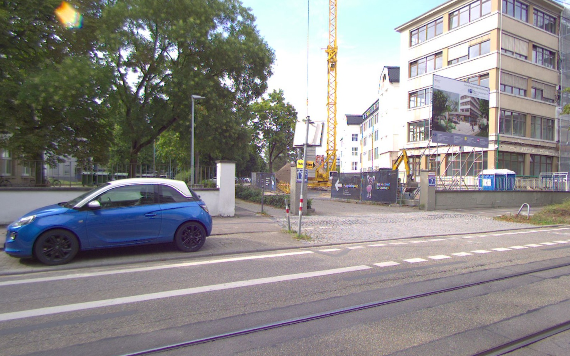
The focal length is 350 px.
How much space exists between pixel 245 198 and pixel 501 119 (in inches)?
1193

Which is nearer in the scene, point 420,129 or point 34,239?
point 34,239

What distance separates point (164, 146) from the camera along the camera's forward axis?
1479 inches

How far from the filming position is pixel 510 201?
2088cm

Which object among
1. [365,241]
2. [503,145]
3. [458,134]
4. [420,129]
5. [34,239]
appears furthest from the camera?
[420,129]

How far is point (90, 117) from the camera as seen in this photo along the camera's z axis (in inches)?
711

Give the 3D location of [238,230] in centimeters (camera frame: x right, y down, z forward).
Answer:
(-127, 138, 969)

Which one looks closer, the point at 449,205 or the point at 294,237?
the point at 294,237

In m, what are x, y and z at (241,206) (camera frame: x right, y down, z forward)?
(-1.87, 1.18, 15.14)

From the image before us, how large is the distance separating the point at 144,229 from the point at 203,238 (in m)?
1.76

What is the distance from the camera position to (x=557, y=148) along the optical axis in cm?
4075

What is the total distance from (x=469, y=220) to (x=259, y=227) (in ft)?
28.0

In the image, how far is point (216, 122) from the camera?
18.0 m

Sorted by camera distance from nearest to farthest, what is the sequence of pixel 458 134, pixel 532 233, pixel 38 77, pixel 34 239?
pixel 34 239 < pixel 532 233 < pixel 38 77 < pixel 458 134

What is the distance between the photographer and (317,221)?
11.3 m

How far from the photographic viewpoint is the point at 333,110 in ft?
139

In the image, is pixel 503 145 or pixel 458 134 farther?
pixel 503 145

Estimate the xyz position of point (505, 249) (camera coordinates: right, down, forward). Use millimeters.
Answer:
(4883, 1523, 7553)

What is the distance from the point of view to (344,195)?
2360cm

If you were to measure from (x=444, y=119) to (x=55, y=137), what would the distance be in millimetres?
20958

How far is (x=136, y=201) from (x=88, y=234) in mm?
992

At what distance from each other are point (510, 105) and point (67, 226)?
41.3 m

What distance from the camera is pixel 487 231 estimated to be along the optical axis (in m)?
10.7
